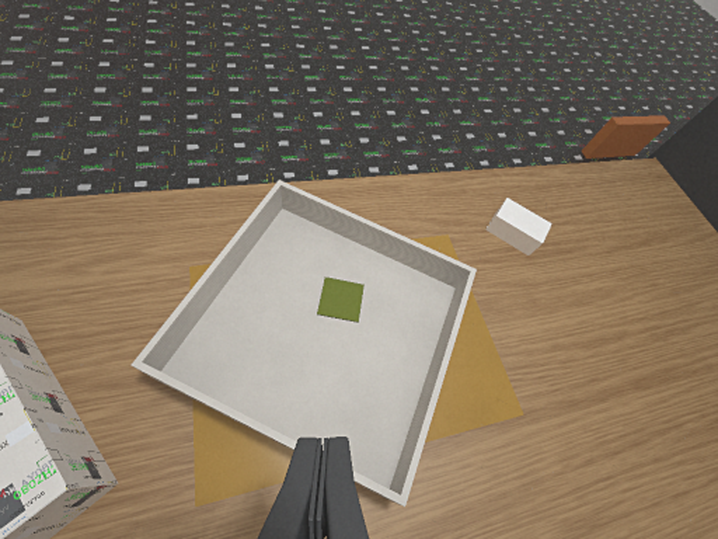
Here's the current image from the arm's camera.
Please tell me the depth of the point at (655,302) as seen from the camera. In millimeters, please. 497 mm
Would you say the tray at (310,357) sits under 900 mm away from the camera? yes
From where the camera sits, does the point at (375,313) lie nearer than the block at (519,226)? yes
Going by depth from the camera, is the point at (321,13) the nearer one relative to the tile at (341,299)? no
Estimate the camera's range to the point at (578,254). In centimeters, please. 51.9 cm
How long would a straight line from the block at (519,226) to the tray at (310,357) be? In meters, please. 0.331 m
